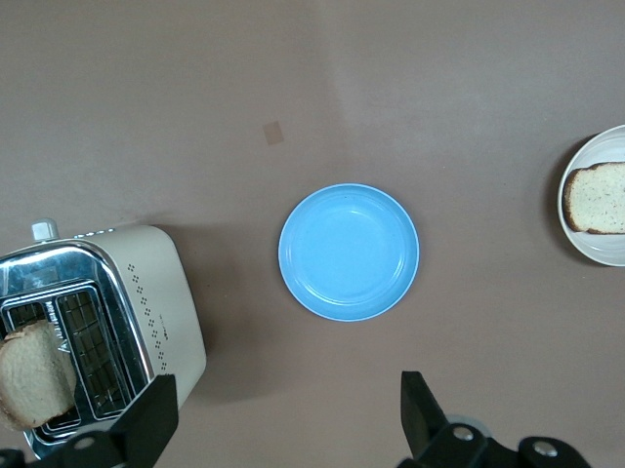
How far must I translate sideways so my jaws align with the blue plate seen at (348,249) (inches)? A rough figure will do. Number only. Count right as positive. +2
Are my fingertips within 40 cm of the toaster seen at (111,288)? yes
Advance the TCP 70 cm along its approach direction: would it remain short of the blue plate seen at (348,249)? no
